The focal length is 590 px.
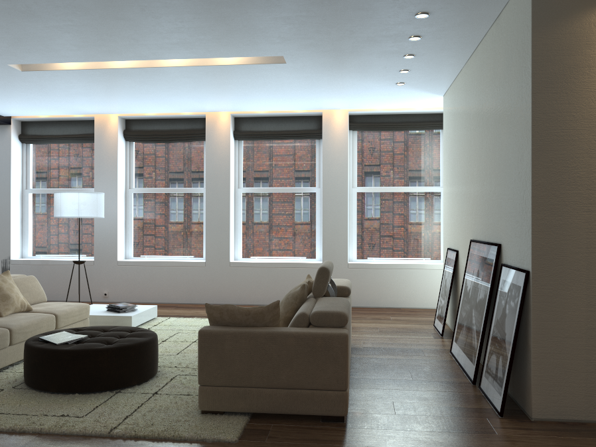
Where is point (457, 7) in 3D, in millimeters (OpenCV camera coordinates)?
(1253, -1697, 4637)

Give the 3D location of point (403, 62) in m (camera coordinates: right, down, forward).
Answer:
(1.11, -1.70, 6.24)

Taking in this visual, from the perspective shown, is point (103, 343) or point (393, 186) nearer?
point (103, 343)

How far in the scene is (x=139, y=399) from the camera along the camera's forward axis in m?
4.26

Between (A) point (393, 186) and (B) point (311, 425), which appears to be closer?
(B) point (311, 425)

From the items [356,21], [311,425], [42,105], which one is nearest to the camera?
[311,425]

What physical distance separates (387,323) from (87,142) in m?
5.80

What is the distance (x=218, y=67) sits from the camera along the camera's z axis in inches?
253

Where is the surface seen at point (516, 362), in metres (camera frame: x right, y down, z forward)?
(1.58, 1.00, 4.29)

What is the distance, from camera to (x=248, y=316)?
3968 millimetres

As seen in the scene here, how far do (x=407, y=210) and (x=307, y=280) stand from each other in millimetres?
4065

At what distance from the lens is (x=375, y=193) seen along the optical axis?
9.31 m

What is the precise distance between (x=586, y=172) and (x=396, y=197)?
540 centimetres

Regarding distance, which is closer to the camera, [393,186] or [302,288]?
[302,288]

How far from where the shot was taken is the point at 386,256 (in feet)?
30.5

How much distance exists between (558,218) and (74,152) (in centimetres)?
817

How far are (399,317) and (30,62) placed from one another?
5.53 metres

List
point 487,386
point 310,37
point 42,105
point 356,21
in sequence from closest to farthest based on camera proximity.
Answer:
point 487,386 → point 356,21 → point 310,37 → point 42,105

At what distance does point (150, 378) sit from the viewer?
4.75 m

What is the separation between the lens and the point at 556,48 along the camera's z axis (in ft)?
12.8

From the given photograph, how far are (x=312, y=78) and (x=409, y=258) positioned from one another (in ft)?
11.7

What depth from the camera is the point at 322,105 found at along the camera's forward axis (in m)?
8.55

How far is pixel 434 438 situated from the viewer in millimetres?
3585
